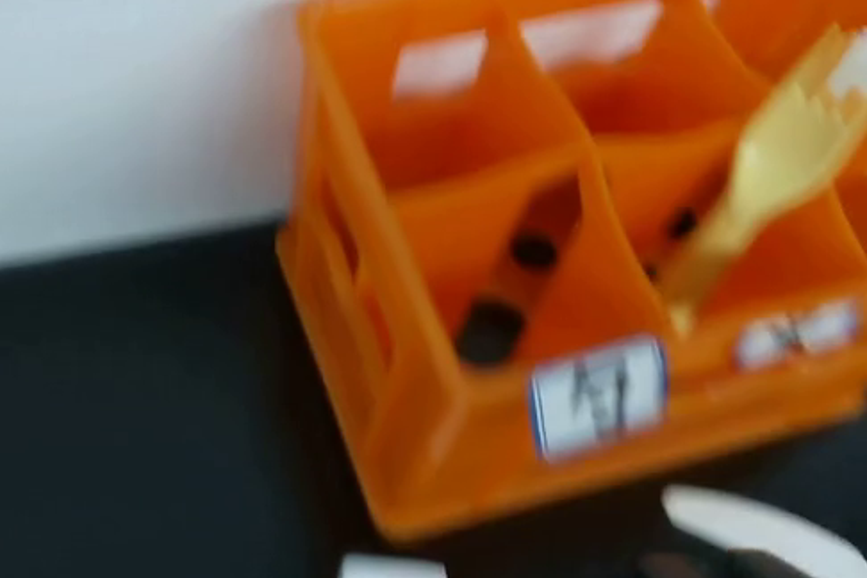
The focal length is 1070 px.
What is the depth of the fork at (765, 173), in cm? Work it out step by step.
Physical size ≈ 2.9 cm
Edges: (736, 150), (801, 203)
Size in pixels = √((801 - 736)² + (203 - 150)²) = 84 px
Distance from the camera = focal length × physical size / size in pixels = 1070 × 2.9 / 84 = 36.9 cm
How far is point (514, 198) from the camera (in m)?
0.393
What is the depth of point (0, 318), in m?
0.443
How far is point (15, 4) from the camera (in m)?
0.350
